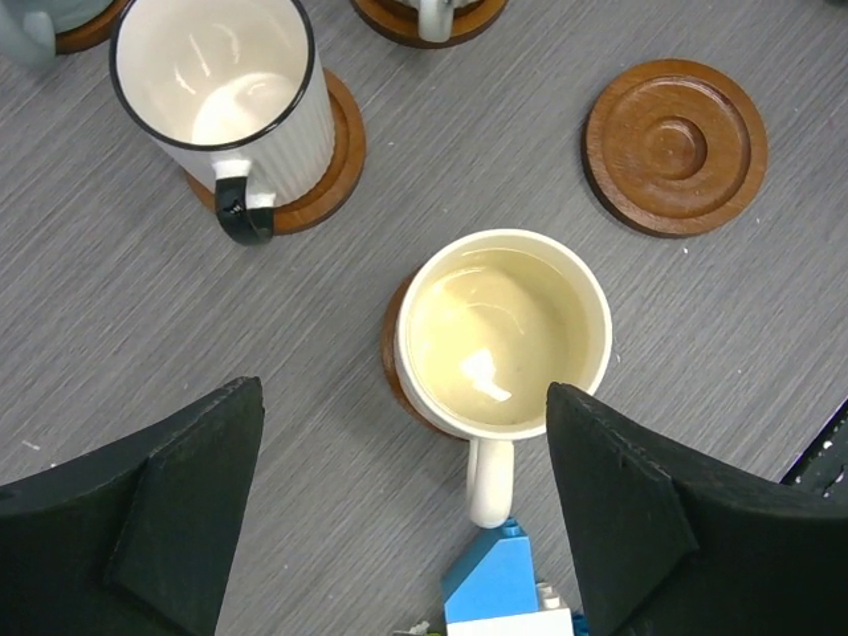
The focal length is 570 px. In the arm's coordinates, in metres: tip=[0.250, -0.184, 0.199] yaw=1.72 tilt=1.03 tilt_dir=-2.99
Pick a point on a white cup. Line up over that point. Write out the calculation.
White cup: pixel (504, 321)
Going straight down, the gripper lands at: (406, 400)
Offset right in the picture ≈ 0.054 m
Offset up in the picture ≈ 0.045 m
Picture right, in the arm's axes = (cos(yaw), sin(yaw)) = (cos(1.72), sin(1.72)) = (-0.149, 0.989)
Picture up, in the arm's axes = (-sin(yaw), cos(yaw)) = (-0.989, -0.149)
Move = offset right * picture right + offset up * picture up = 0.054 * (-0.149, 0.989) + 0.045 * (-0.989, -0.149) = (-0.053, 0.047) m
New position = tip + move = (0.250, -0.184) + (-0.053, 0.047) = (0.197, -0.137) m
Distance to move = sqrt((-0.053)^2 + 0.047^2) = 0.071 m
Lined up before moving (within 0.02 m)? 0.071 >= 0.02, so no
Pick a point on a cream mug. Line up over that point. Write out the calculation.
Cream mug: pixel (433, 27)
Going straight down, the gripper lands at: (406, 400)
Offset right in the picture ≈ 0.013 m
Offset up in the picture ≈ 0.190 m
Picture right, in the arm's axes = (cos(yaw), sin(yaw)) = (cos(1.72), sin(1.72)) = (-0.149, 0.989)
Picture up, in the arm's axes = (-sin(yaw), cos(yaw)) = (-0.989, -0.149)
Move = offset right * picture right + offset up * picture up = 0.013 * (-0.149, 0.989) + 0.190 * (-0.989, -0.149) = (-0.190, -0.015) m
New position = tip + move = (0.250, -0.184) + (-0.190, -0.015) = (0.060, -0.199) m
Distance to move = sqrt((-0.190)^2 + (-0.015)^2) = 0.191 m
Lined up before moving (within 0.02 m)? 0.191 >= 0.02, so no
